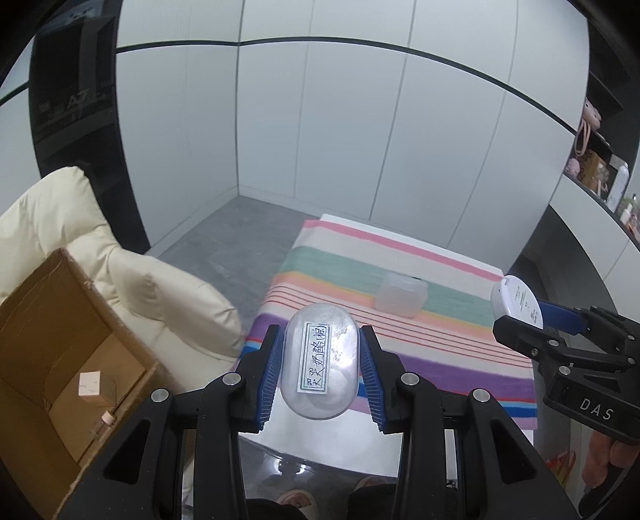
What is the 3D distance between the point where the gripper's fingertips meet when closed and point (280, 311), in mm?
283

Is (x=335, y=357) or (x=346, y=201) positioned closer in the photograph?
(x=335, y=357)

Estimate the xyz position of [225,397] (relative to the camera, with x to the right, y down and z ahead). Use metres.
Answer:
(-0.029, 0.040, 0.065)

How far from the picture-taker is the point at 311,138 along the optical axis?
3.786 ft

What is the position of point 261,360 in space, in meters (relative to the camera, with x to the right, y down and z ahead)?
(-0.022, 0.034, 0.088)

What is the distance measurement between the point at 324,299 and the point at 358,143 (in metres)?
0.956

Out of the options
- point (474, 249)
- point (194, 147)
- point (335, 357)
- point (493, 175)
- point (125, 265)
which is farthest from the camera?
point (474, 249)

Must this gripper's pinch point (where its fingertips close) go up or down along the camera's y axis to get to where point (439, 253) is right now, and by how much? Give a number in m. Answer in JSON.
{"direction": "up", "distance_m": 0.078}

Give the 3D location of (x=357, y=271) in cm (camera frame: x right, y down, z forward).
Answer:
(7.9, 0.2, 49.8)

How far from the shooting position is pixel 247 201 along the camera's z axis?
5.028 ft

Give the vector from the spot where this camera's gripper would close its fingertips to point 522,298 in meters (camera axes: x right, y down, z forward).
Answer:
(0.149, -0.014, 0.003)

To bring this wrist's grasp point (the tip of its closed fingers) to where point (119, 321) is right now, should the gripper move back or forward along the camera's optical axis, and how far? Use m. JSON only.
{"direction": "forward", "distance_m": 0.036}

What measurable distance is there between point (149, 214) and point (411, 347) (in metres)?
1.175

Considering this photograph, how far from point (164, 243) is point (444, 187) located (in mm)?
1448

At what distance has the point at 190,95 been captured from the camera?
830 mm

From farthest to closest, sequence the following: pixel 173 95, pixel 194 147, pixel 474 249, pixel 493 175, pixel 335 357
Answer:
pixel 474 249 → pixel 194 147 → pixel 493 175 → pixel 173 95 → pixel 335 357

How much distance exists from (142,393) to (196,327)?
0.225 metres

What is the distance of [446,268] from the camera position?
1.772 ft

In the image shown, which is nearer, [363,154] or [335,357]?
[335,357]

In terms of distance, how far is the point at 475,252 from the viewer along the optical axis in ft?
3.866

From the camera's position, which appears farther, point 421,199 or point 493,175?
point 421,199

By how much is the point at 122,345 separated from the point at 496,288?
1.796ft

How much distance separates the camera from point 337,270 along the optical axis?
1.617 feet

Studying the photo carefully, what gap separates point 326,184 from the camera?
1.300 meters

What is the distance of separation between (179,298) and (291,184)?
1.192m

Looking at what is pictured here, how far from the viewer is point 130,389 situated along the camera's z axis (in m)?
0.286

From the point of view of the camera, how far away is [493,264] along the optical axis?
1.167 metres
